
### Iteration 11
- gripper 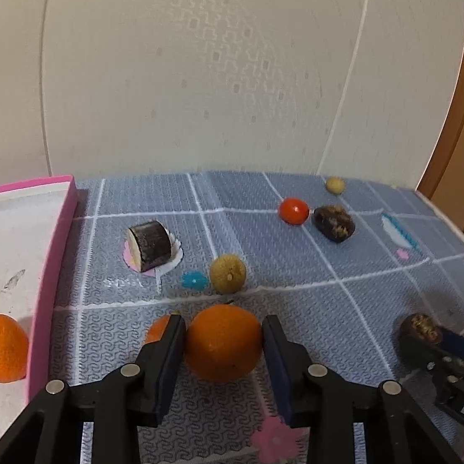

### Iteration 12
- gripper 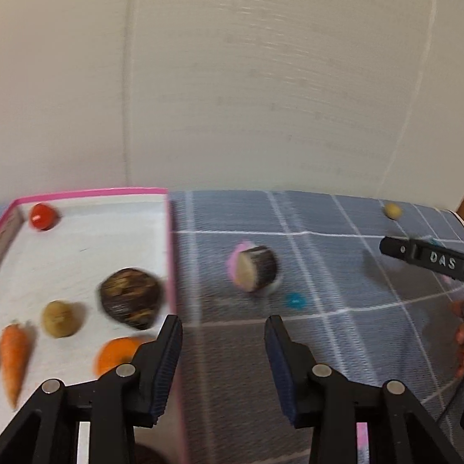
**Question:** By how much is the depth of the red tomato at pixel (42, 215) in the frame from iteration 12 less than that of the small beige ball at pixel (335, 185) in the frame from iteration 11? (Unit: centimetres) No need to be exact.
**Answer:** 11 centimeters.

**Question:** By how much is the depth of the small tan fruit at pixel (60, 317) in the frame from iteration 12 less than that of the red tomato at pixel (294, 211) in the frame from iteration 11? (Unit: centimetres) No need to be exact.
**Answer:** 11 centimeters.

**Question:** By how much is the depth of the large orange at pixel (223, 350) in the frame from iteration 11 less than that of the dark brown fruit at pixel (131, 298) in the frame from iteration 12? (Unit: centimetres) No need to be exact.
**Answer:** 6 centimeters.

